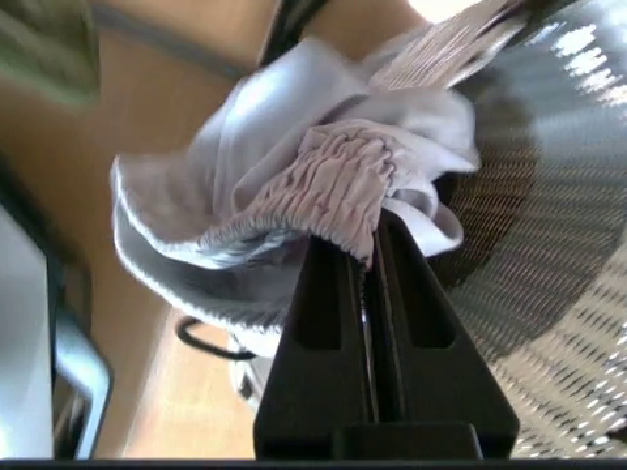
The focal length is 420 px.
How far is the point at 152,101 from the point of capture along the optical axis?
0.576 meters

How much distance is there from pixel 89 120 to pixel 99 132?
1.8 cm

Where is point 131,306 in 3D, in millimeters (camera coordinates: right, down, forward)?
(-261, 102, 616)

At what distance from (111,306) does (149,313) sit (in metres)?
0.054

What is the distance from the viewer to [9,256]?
0.382m

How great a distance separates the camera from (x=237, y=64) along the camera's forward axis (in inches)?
23.34

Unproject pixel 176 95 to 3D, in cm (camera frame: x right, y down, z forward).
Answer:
(-18.5, -19.0, 58.3)

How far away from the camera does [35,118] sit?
1.791 ft

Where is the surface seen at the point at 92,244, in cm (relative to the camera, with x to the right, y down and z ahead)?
(-30.4, 1.3, 59.2)

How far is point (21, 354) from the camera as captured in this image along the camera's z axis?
15.89 inches

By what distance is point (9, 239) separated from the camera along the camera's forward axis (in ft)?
1.240

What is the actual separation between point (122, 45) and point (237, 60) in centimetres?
14.6

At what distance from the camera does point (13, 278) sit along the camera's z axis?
0.388 meters

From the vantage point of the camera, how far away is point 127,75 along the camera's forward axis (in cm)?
56.0

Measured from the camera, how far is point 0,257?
0.381 meters

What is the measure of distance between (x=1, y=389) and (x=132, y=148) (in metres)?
0.326
